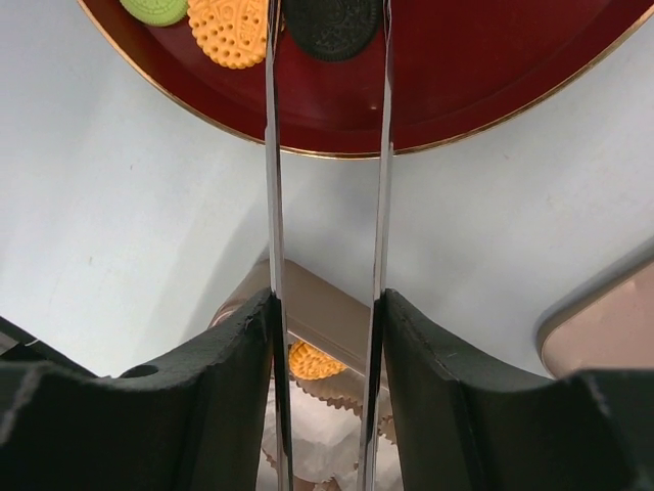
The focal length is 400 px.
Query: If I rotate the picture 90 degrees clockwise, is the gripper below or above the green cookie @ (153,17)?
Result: below
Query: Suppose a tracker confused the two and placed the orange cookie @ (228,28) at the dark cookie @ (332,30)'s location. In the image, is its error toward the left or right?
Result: right
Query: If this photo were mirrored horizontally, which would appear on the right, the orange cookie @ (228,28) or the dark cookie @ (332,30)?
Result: the orange cookie
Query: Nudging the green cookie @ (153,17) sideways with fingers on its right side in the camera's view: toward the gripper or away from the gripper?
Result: away from the gripper
